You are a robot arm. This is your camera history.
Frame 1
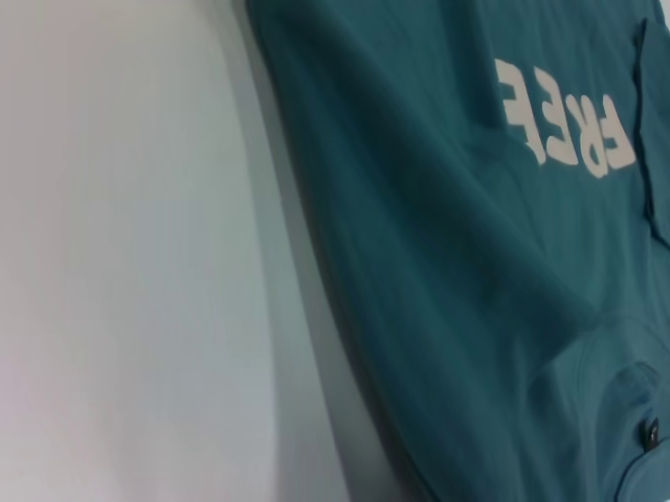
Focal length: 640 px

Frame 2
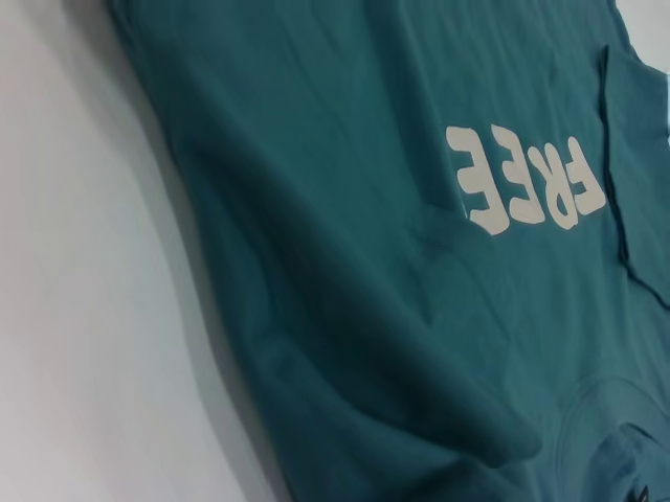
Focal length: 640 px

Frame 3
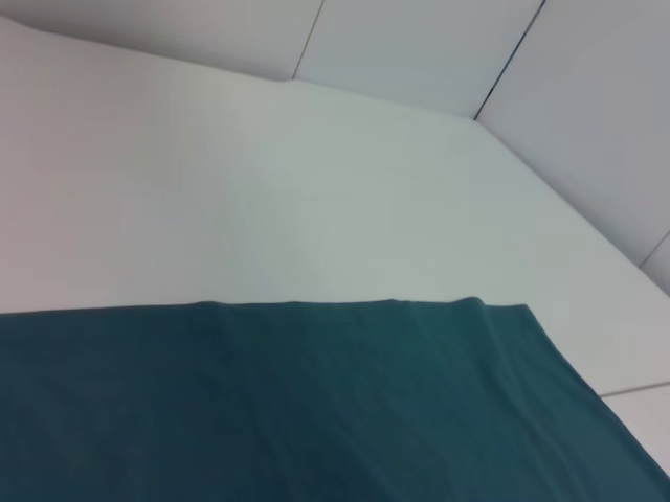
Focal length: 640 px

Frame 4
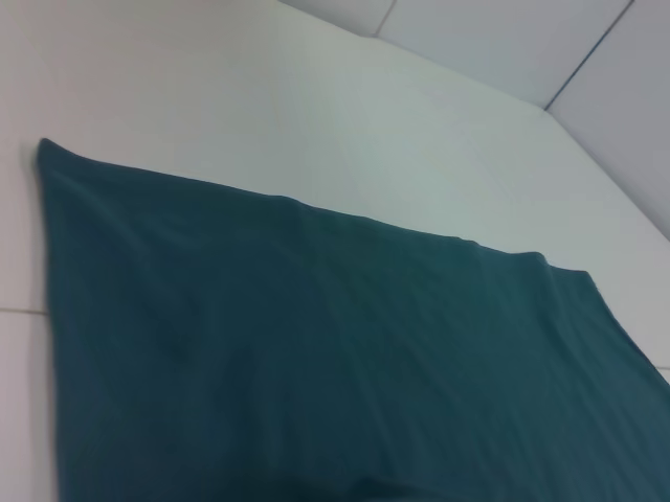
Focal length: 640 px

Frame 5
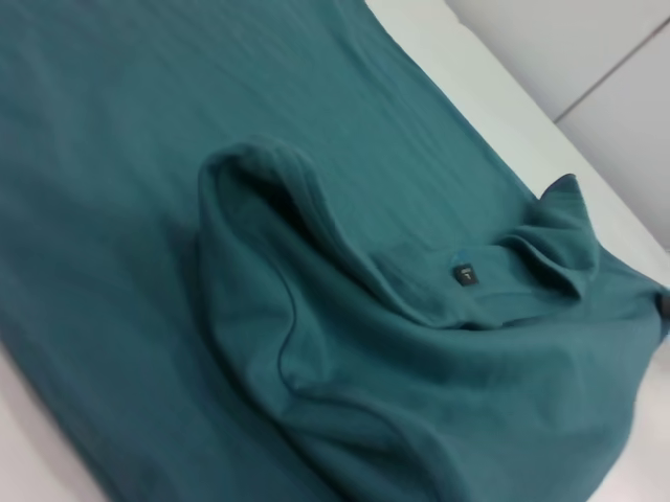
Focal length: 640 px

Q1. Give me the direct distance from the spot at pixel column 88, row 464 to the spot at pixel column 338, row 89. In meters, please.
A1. 0.355 metres

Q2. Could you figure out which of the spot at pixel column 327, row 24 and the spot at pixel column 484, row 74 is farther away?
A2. the spot at pixel column 484, row 74

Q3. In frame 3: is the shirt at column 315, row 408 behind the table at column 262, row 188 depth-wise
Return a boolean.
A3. false

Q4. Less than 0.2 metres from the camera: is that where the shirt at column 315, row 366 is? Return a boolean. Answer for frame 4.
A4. false

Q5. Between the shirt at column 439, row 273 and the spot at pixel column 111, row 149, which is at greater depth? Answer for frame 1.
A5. the shirt at column 439, row 273

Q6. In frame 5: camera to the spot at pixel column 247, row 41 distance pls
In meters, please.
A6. 0.437 metres

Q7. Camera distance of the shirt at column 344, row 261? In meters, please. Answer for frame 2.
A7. 0.185 metres

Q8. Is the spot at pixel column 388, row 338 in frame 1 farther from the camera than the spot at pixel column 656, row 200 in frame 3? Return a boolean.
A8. false

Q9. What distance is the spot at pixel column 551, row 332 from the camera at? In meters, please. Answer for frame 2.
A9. 0.302 metres

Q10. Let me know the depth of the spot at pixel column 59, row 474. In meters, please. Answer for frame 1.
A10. 0.134 metres

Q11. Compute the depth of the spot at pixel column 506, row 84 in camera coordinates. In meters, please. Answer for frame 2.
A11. 0.349 metres

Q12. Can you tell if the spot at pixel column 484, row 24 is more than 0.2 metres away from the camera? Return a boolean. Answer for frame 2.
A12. true

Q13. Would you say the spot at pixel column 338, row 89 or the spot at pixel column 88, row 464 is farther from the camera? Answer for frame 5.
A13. the spot at pixel column 338, row 89

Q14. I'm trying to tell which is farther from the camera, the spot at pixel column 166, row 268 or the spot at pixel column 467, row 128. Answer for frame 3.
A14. the spot at pixel column 467, row 128

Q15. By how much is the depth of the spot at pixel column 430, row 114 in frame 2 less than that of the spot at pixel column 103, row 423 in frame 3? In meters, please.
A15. 0.097 metres

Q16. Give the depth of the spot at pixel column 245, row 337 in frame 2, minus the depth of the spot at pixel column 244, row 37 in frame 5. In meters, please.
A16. -0.258 metres

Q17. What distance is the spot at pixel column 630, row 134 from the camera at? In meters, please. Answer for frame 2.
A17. 0.458 metres

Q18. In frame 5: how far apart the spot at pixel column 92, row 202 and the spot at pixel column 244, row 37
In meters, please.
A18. 0.226 metres

